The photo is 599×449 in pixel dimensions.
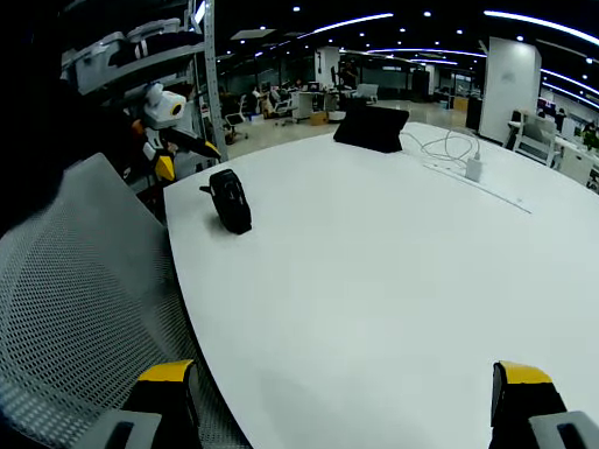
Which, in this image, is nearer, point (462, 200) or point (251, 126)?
point (462, 200)

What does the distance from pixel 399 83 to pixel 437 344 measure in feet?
22.39

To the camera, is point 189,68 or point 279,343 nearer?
point 279,343

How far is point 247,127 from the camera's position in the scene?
5059mm

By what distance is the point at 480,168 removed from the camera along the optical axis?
0.44 m

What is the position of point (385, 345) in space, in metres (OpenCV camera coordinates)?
(0.076, 0.110, 0.196)

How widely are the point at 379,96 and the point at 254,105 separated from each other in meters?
3.05

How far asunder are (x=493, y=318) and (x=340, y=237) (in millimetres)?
226

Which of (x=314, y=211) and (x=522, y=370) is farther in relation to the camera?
(x=314, y=211)

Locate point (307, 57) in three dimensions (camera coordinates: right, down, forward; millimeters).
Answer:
(14, -4407, 5480)

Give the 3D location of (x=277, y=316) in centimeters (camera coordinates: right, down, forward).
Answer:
(-2.4, 9.4, 24.3)

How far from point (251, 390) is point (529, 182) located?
79.3 centimetres

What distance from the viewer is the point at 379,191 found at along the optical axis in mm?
449

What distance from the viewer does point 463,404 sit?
12.9 cm

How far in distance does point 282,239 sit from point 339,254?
0.290 ft

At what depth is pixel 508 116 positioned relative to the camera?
353.2cm

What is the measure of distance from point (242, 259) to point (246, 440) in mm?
227

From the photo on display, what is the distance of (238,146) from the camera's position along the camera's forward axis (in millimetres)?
3926

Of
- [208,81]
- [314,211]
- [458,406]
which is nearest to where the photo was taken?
[458,406]

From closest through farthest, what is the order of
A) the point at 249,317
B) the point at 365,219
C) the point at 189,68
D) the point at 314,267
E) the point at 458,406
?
the point at 458,406, the point at 249,317, the point at 314,267, the point at 365,219, the point at 189,68

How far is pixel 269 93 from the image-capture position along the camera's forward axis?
5.25m

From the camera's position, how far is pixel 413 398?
148 millimetres

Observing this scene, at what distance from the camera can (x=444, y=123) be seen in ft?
13.98
